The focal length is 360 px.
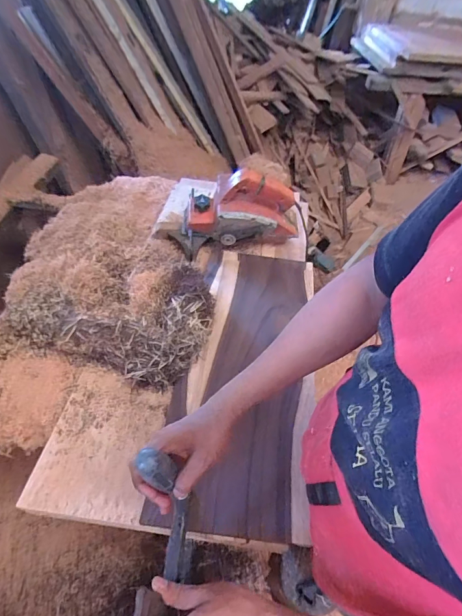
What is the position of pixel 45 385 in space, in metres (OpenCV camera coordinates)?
(-0.351, 0.152, 0.699)

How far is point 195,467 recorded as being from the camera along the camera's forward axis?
1.290 ft

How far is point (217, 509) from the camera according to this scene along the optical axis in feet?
1.74

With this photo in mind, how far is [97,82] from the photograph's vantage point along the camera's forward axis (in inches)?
73.20

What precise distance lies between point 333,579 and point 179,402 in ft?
1.22

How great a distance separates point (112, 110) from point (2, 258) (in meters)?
0.91

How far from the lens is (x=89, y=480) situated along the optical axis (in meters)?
0.57

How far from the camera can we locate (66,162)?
6.943ft

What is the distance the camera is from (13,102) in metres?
1.78

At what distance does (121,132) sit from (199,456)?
6.463 ft

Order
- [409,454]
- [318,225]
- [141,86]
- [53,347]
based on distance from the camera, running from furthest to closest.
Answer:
[318,225]
[141,86]
[53,347]
[409,454]

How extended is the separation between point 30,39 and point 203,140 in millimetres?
917

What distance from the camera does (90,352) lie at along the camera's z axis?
2.309ft

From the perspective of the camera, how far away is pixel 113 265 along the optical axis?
36.32 inches

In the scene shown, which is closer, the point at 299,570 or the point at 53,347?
the point at 299,570

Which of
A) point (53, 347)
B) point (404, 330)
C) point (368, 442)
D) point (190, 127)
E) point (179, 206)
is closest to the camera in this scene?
point (404, 330)

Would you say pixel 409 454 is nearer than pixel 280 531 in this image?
Yes

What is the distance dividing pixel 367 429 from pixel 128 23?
231.0 cm

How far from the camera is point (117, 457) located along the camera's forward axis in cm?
59.5

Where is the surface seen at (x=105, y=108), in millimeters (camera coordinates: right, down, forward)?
(-611, -963, 1946)

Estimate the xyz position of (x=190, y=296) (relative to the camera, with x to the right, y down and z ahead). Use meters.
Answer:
(-0.079, -0.016, 0.736)

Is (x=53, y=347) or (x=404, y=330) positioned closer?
(x=404, y=330)

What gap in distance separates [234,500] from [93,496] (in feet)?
0.72
